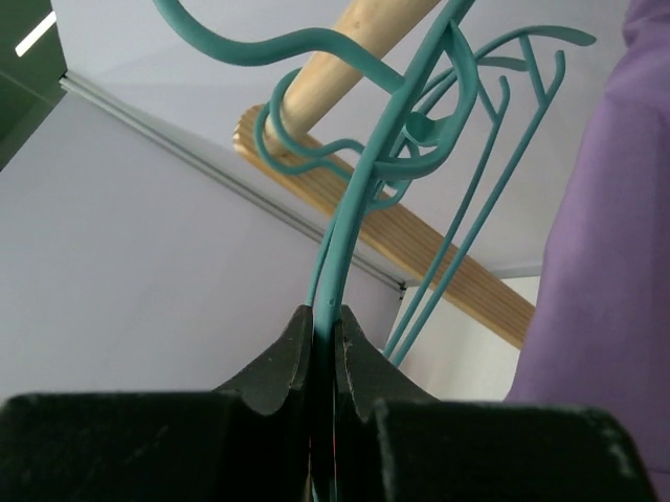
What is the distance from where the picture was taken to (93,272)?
849 mm

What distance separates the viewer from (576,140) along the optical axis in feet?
1.609

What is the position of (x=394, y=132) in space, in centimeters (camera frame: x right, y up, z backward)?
(1.8, 3.7, -12.2)

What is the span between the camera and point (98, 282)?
85.2 cm

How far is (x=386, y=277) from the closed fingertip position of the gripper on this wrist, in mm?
1027

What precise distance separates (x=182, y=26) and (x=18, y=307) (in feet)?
2.936

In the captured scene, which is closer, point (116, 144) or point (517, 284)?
point (517, 284)

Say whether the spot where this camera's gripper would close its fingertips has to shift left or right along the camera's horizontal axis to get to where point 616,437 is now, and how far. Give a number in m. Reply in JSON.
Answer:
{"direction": "right", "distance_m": 0.027}

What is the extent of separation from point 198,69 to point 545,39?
20.22 inches

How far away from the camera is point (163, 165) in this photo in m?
0.933

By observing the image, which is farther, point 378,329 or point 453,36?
point 378,329

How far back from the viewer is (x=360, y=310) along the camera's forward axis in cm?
113.6

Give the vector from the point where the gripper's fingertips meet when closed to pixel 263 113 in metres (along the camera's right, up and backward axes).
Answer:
(-0.047, 0.120, -0.140)

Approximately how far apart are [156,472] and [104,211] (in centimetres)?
97.3

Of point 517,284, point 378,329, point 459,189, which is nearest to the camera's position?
point 459,189

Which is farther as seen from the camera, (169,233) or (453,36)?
(169,233)

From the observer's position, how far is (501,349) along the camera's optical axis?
74.0 centimetres

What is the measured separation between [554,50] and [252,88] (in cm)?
43.4

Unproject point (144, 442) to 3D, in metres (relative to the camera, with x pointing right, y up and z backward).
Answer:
(-0.014, -0.014, -0.031)

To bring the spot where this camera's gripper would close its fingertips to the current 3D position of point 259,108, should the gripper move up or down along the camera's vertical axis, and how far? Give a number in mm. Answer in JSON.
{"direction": "up", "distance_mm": 130}

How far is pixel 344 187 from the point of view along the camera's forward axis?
0.335m

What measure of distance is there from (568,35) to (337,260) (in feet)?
1.304

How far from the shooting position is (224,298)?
0.968 metres

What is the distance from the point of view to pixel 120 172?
89.1cm

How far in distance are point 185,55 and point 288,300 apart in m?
0.598

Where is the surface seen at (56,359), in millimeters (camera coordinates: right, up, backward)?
(-553, -208, -804)

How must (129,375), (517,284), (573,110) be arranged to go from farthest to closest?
(129,375), (517,284), (573,110)
